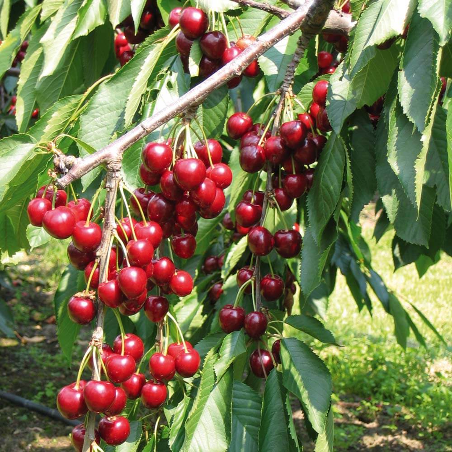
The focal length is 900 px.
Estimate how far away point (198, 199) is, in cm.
67.1
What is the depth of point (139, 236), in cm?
64.6
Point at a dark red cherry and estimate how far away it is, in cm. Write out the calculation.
Pixel: (132, 281)
Edge pixels: (131, 266), (134, 298)
Size in pixels = sqrt((134 - 131)^2 + (298 - 266)^2) = 32 px
Physical size ≈ 2.1 cm
Depth = focal length * physical size / size in pixels = 900 * 2.1 / 32 = 59.1 cm
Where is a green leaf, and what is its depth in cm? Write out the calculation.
Pixel: (419, 71)
Edge pixels: (419, 131), (421, 18)
Size in pixels = sqrt((421 - 419)^2 + (131 - 18)^2) = 113 px
Physical size ≈ 8.3 cm
Depth = focal length * physical size / size in pixels = 900 * 8.3 / 113 = 66.1 cm
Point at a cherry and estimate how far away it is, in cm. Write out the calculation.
Pixel: (72, 401)
Edge pixels: (70, 418), (73, 383)
Size in pixels = sqrt((73 - 70)^2 + (418 - 383)^2) = 35 px
Physical size ≈ 2.5 cm
Depth = focal length * physical size / size in pixels = 900 * 2.5 / 35 = 64.3 cm
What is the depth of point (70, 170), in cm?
60.9
